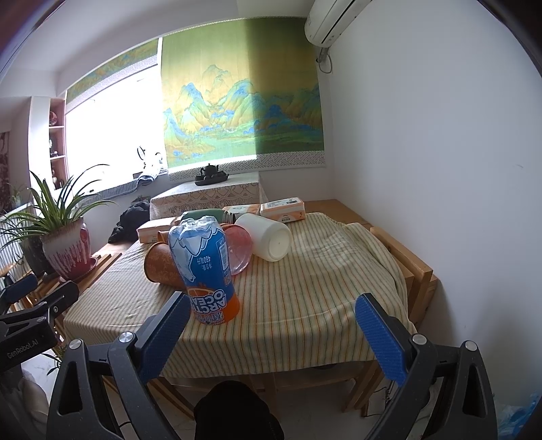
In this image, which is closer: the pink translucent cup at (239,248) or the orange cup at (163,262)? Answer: the orange cup
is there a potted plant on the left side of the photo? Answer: yes, there's a leafy potted plant on the left.
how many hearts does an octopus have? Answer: an octopus has three hearts.
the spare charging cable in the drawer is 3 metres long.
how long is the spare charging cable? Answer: 3 metres
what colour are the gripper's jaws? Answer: black
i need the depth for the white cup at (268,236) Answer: 36cm
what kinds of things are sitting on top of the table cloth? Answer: cups and small boxes
